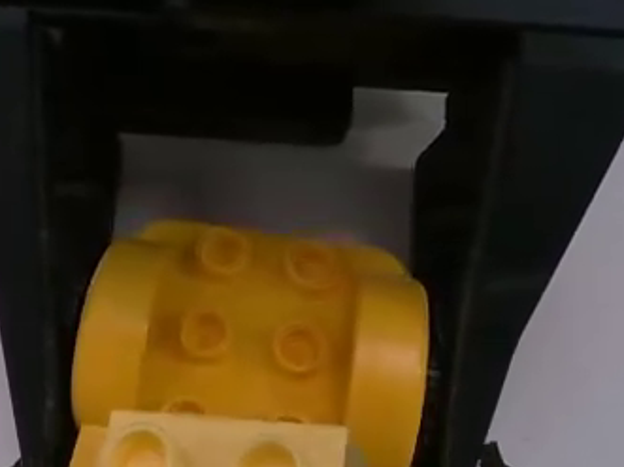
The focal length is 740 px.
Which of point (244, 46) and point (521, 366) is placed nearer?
point (244, 46)

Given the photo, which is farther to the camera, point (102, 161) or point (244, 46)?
point (102, 161)

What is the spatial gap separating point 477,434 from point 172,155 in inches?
3.68

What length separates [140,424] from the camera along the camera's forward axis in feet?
0.281

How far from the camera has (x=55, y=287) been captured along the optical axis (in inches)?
4.47

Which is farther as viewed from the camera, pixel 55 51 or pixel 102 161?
pixel 102 161

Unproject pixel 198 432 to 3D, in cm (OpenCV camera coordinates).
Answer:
(-1.3, 2.4, 8.6)

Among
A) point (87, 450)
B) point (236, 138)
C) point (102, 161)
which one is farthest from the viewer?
point (236, 138)

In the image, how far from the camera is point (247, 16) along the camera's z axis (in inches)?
4.10

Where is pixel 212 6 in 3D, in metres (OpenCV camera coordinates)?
(-0.014, -0.032, 0.103)

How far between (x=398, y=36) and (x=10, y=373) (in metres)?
0.080

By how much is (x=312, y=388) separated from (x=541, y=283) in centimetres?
3.8

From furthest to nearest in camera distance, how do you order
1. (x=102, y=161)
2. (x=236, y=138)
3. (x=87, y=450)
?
(x=236, y=138)
(x=102, y=161)
(x=87, y=450)

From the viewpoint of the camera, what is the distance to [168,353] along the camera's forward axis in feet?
0.363

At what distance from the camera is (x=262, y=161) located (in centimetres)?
17.4

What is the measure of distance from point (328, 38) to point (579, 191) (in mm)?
43

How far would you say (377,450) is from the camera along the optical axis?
104 mm

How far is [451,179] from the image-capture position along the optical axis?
0.134 m

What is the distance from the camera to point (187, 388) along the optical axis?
109 millimetres

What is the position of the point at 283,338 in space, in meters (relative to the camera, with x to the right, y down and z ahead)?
(-0.004, 0.016, 0.110)

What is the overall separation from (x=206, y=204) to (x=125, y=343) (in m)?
0.064

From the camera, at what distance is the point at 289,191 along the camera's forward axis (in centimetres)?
17.0

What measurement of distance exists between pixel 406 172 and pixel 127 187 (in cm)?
6.5
